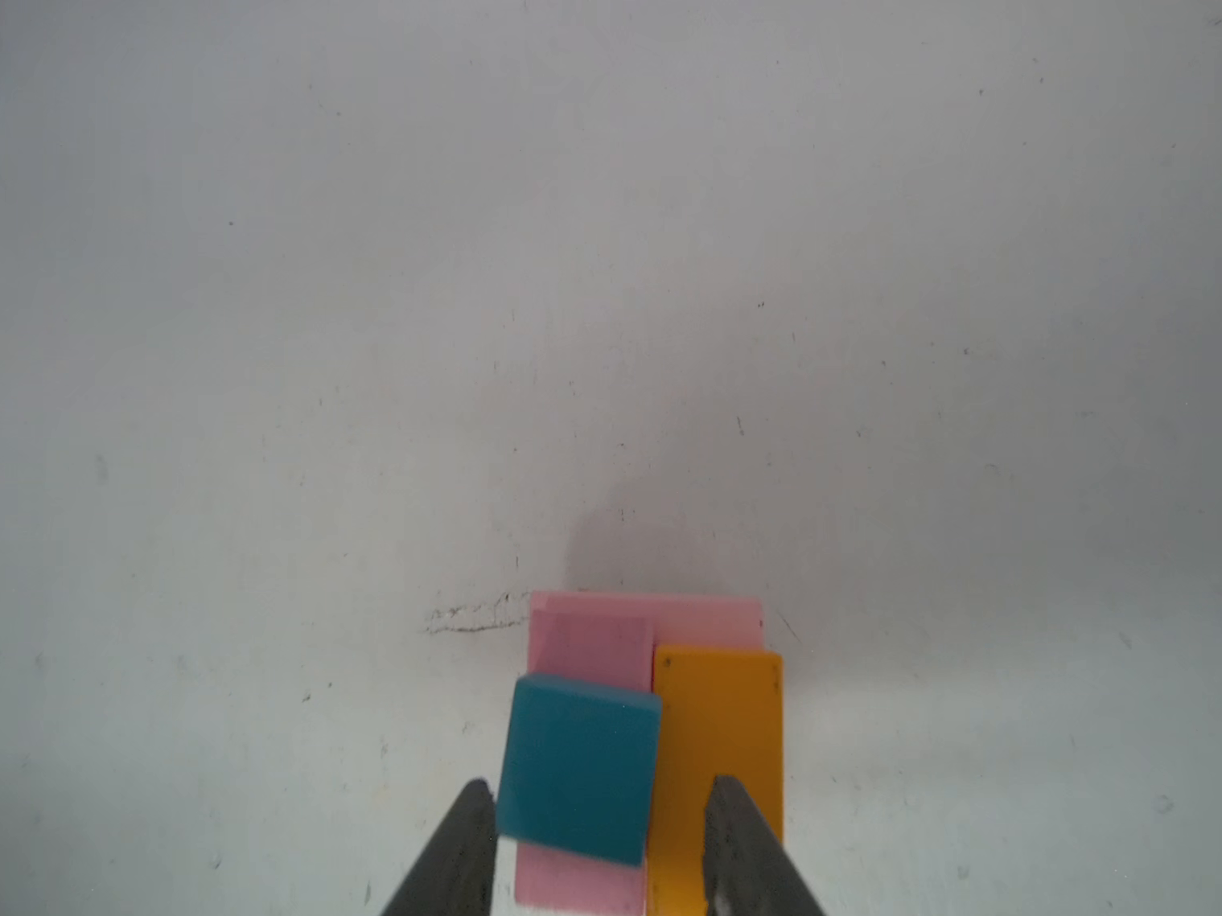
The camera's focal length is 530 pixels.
**Question:** What's the minimum gripper opening that fits around the teal block?
**Answer:** 1.2 inches

**Question:** how far is the teal block at (578, 769) from the orange slab at (717, 688) in real life
**Answer:** 1.4 inches

**Question:** Give the depth of the orange slab at (717, 688) relative to the camera.
**Answer:** 4.6 inches

